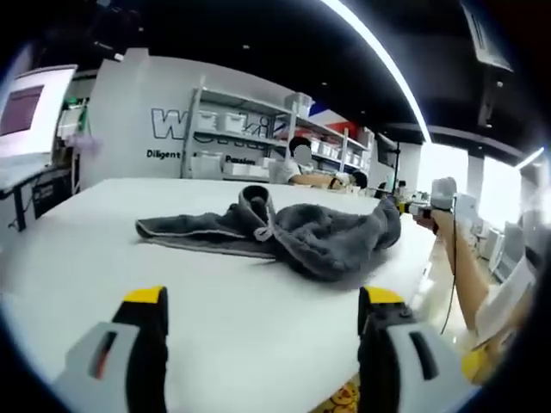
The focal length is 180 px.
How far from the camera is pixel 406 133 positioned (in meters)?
4.37

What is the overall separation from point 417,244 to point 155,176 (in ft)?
9.52

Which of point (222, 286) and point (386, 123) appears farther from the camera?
point (386, 123)

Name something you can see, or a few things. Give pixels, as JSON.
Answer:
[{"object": "white table", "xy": [103, 259]}, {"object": "grey towel", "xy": [283, 234]}, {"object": "monitor", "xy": [21, 112]}]

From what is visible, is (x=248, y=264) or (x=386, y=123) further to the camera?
(x=386, y=123)

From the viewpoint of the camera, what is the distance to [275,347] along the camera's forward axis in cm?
12.4

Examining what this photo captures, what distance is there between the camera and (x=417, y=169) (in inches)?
178.69

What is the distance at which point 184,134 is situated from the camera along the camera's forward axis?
7.684 feet

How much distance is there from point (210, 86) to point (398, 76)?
9.710ft

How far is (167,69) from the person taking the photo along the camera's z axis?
70.67 inches

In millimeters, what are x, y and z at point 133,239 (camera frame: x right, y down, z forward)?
(-251, 59, 253)

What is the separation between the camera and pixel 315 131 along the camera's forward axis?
11.826ft

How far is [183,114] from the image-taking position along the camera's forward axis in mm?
2231

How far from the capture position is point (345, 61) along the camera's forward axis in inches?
82.49

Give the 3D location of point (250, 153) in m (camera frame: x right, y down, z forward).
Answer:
(-0.369, -0.931, 3.064)

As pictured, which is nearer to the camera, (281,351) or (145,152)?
(281,351)

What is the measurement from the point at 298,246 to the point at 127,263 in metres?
0.25

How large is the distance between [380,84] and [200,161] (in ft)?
11.82
